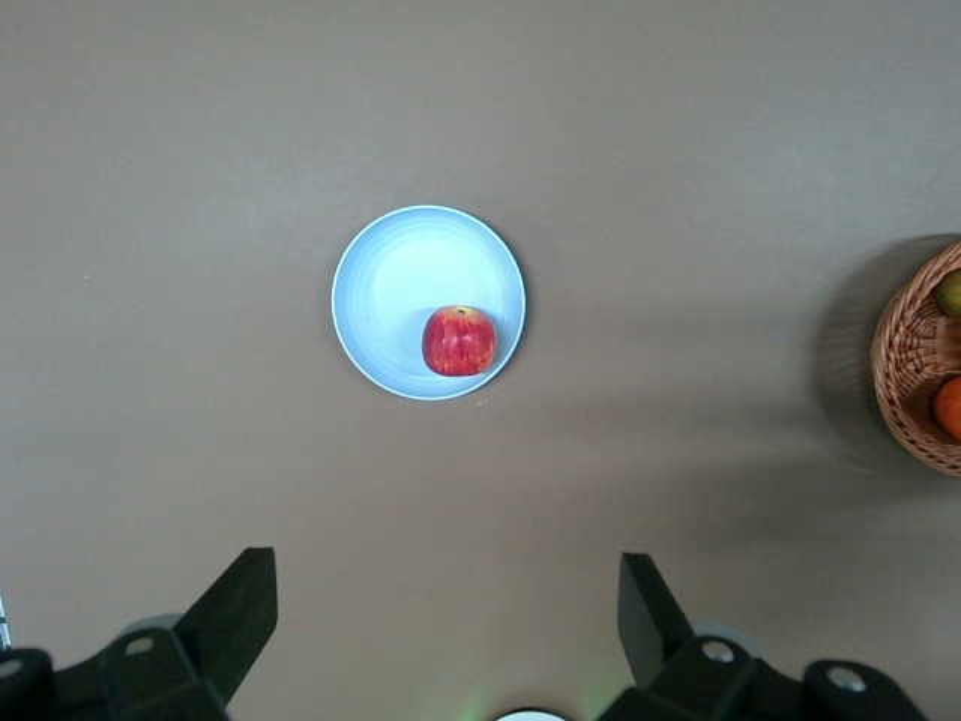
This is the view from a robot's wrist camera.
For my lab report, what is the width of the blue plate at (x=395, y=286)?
20.2 centimetres
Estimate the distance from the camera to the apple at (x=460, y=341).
55.8 centimetres
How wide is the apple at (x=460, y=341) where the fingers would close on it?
7.0 centimetres
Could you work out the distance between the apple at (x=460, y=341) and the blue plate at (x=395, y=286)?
10.7 centimetres
